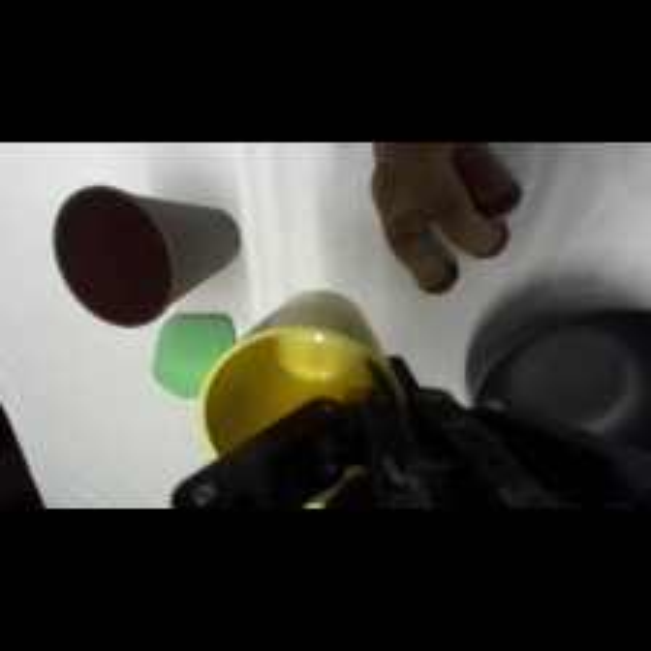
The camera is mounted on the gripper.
### What's the z-distance of the yellow cup at (292,379) from the camera?
199 mm

### Which lies at a shorter distance from the camera: the dark brown cup at (138,251) or the spot at pixel (82,158)?
The dark brown cup at (138,251)

### What's the range from the camera to the spot at pixel (504,236)?
279 mm

### Tell me the distance between the yellow cup at (292,379) and the dark brown cup at (138,251).
191 mm

### Estimate how far from the lens the spot at pixel (175,417) is.
445 mm

